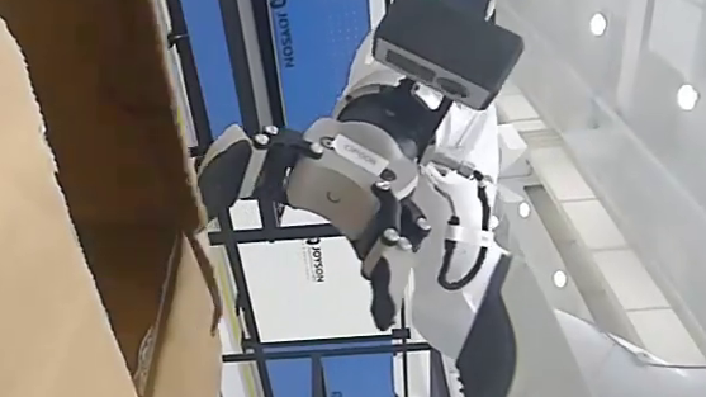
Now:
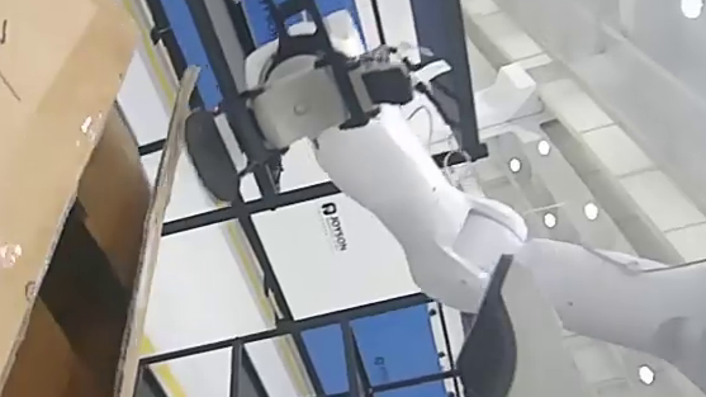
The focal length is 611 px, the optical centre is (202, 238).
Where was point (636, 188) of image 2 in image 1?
[607, 264]
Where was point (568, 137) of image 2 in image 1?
[549, 204]
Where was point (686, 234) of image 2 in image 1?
[647, 315]
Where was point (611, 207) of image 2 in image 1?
[580, 278]
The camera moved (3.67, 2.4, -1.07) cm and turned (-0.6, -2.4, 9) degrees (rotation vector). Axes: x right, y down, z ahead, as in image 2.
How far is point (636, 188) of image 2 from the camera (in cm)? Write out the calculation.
In image 1: (607, 264)
Lens distortion: too large to triangulate
Depth ≈ 464.3 cm
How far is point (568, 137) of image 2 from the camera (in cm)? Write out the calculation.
In image 1: (549, 204)
Lens distortion: too large to triangulate
Depth ≈ 506.3 cm
